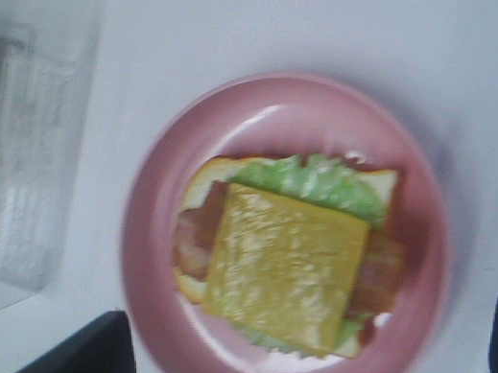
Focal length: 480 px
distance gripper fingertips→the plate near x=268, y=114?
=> About 7.6 in from the plate near x=268, y=114.
